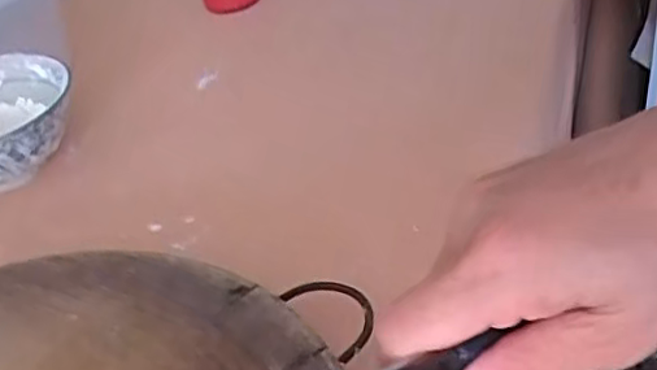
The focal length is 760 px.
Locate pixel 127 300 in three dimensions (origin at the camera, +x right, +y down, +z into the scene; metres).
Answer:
(-0.108, 0.063, 0.417)

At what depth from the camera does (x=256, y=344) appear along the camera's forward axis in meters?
0.372

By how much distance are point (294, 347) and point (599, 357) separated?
7.58 inches

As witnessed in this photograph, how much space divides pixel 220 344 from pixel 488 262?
0.702ft

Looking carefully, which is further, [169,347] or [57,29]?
[57,29]

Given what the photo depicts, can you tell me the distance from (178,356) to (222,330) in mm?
25

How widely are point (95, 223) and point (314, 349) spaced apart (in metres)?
0.262

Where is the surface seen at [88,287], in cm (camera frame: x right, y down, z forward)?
(-13.3, 5.7, 43.1)

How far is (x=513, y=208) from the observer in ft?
0.655

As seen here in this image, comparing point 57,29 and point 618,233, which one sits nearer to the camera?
point 618,233

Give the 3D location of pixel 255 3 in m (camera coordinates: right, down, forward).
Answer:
(-0.078, -0.194, 0.820)

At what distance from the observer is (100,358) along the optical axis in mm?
386

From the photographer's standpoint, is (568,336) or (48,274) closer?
(568,336)

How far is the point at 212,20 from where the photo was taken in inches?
32.31

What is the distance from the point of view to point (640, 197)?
0.636 feet

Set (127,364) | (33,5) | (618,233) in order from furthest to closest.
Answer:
(33,5)
(127,364)
(618,233)

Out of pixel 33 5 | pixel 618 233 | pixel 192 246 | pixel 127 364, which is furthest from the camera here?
pixel 33 5

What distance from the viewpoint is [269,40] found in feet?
2.765

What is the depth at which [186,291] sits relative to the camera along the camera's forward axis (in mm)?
413

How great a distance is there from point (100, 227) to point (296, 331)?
23.7 centimetres

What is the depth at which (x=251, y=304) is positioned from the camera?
0.395 metres

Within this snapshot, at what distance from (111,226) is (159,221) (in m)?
0.039

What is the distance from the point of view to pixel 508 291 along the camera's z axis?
0.195 metres
